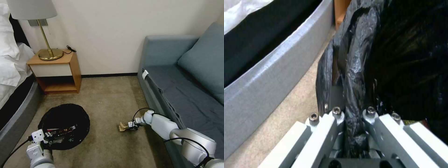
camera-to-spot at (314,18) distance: 61.5 centimetres.
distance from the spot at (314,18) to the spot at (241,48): 35.5 centimetres.
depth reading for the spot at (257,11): 38.8 centimetres.
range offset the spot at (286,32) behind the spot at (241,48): 12.9 centimetres.
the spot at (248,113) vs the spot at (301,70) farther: The spot at (301,70).
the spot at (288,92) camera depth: 57.1 centimetres.
